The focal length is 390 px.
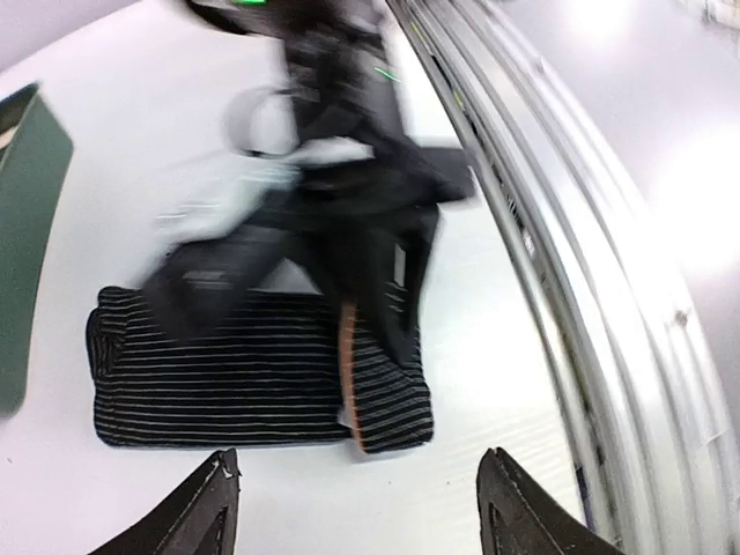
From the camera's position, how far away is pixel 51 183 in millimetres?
296

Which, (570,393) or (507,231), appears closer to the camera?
(570,393)

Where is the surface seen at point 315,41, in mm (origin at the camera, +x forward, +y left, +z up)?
(143, 18, 94)

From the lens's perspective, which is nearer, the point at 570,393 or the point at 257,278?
the point at 257,278

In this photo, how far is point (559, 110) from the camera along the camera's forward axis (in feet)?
0.855

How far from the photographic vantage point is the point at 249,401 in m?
0.206

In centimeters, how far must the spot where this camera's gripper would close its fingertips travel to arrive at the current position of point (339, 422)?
11.0

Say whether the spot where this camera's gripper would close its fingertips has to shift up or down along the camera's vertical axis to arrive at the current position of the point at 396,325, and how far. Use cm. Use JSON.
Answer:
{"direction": "up", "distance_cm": 2.9}

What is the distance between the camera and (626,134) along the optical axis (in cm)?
24.9

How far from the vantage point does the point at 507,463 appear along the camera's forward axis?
8.1 cm

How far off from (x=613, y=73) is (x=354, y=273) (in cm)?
32.3

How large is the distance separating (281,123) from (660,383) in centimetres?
32.3

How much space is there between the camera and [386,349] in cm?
17.6

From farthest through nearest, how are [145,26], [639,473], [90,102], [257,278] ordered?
[145,26] > [90,102] > [639,473] > [257,278]

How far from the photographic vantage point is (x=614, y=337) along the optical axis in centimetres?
19.2

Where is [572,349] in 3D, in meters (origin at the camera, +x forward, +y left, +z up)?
(0.202, -0.123, -0.046)

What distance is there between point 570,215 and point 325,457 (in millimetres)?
206

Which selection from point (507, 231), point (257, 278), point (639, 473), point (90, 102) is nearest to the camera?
point (257, 278)

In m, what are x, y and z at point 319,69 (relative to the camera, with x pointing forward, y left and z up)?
(0.146, 0.016, 0.082)

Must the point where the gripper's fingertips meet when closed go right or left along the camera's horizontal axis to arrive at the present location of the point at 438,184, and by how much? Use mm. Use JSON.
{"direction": "right", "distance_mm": 34}

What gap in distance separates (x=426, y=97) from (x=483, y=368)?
211mm

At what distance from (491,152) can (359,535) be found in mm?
256

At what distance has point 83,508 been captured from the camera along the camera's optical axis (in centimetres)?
18.9

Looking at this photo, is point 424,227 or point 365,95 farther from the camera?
point 424,227

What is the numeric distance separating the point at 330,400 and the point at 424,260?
0.090 meters

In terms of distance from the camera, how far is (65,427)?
21.3 centimetres

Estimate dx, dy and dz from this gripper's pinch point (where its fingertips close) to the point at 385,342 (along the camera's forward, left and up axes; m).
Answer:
(0.080, -0.012, 0.021)
